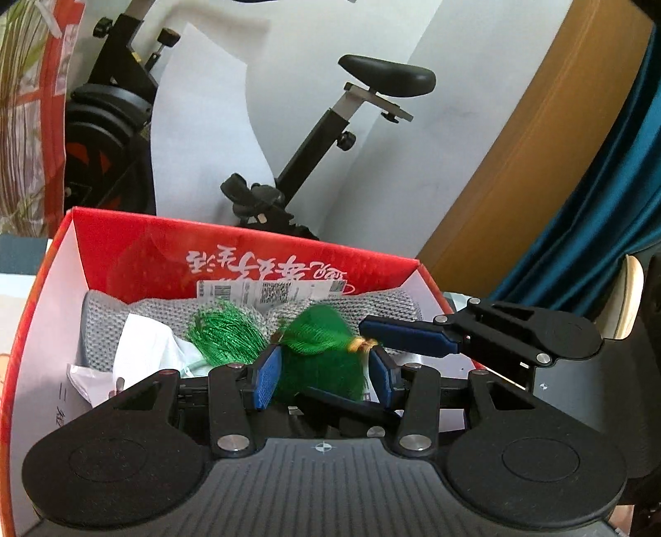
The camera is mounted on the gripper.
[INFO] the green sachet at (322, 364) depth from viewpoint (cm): 15.2
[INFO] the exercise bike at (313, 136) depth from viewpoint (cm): 73.0
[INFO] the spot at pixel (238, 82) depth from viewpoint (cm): 73.9
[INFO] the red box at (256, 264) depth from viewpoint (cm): 22.8
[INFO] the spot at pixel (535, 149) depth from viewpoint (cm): 51.1
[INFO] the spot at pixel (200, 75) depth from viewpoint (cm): 59.6
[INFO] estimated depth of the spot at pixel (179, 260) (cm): 20.2
